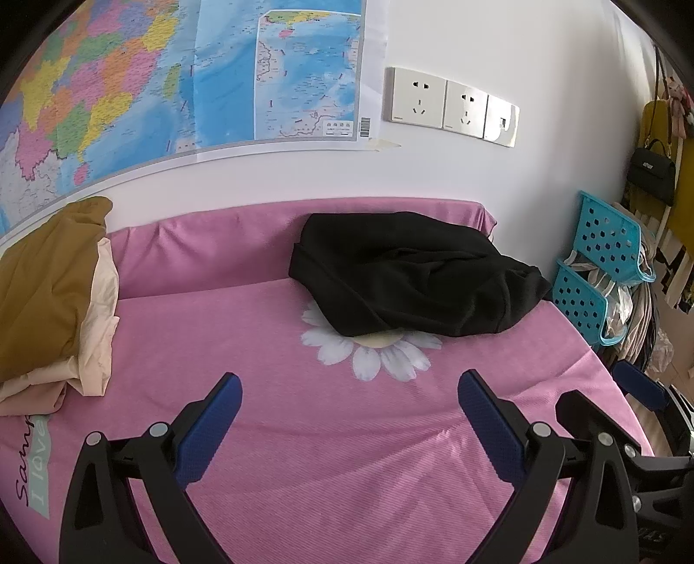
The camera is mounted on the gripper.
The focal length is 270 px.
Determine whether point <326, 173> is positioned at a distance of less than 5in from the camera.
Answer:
nope
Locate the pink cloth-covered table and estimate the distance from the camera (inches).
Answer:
<304, 434>, 7.4in
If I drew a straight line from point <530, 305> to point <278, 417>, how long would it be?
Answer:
13.0in
